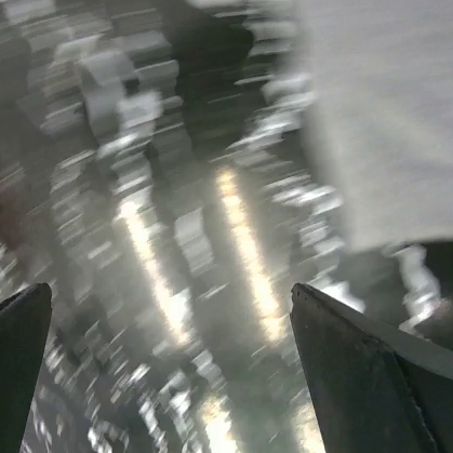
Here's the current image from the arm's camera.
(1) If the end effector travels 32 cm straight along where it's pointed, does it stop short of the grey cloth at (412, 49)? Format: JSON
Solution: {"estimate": false}
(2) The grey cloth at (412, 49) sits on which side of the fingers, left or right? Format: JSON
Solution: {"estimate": "right"}
